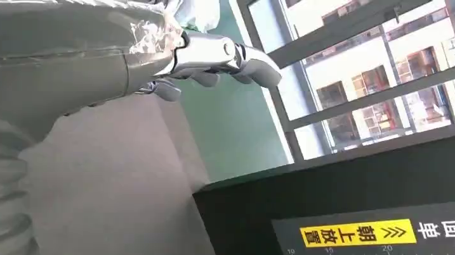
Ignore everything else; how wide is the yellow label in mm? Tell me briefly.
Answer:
I'd put it at 18 mm.
